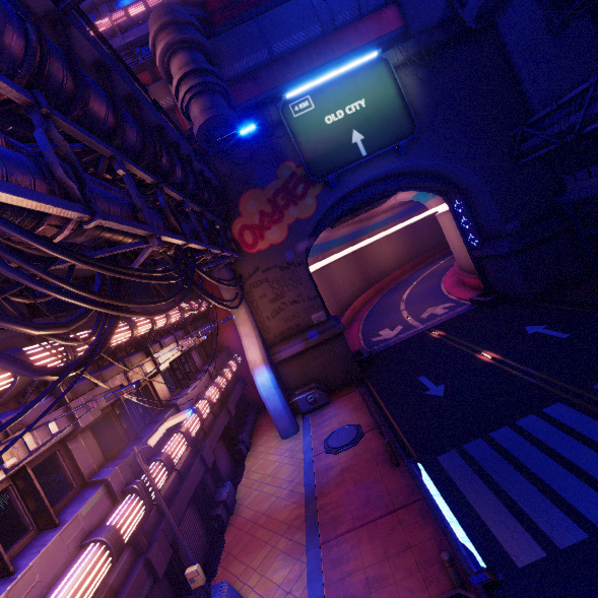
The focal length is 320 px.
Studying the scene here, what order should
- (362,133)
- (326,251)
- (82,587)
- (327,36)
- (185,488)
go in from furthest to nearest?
(326,251), (327,36), (362,133), (185,488), (82,587)

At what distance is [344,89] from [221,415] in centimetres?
2106

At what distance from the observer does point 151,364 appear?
13552mm

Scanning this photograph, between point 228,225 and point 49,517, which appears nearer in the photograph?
point 49,517

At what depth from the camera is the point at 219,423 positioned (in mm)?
17327

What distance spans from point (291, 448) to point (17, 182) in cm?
1631

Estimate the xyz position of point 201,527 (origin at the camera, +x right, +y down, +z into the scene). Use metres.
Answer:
(-3.84, 8.97, 13.07)

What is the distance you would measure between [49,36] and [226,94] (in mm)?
13004

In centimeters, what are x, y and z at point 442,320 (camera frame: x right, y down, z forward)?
(1148, 167, 2611)

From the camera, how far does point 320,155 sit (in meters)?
20.6

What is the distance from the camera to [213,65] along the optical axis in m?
19.6

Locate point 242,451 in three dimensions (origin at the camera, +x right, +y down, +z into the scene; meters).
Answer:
(-3.22, 8.58, 18.65)

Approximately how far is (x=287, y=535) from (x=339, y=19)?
2986 centimetres

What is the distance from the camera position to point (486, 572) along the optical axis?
7.90 meters

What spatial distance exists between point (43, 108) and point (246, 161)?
52.5 ft

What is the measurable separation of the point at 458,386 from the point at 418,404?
2.15 metres

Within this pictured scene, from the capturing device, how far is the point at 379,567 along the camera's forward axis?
9167 mm

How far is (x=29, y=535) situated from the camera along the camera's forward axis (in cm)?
717

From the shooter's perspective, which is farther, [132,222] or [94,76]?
[94,76]

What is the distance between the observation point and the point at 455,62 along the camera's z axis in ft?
68.0

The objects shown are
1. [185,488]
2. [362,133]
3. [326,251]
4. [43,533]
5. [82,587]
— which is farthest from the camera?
[326,251]

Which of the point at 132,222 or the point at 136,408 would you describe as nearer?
the point at 132,222

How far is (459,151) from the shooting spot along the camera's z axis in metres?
21.2
